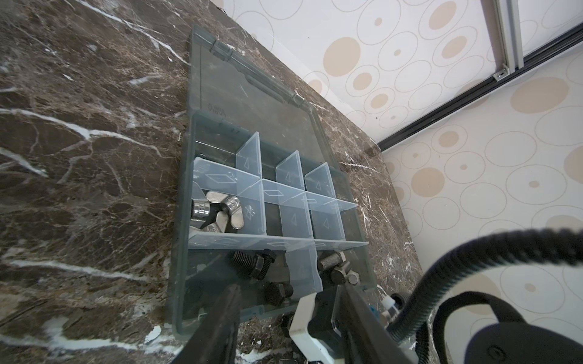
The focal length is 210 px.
- left or right for the black screw at [258, 263]
Answer in JSON.
- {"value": "left"}
- I need the approach-axis distance from the fingertips to the black screw at [258, 263]. (Unit: centimeters) Round it. Answer in JSON.
- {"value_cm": 11}
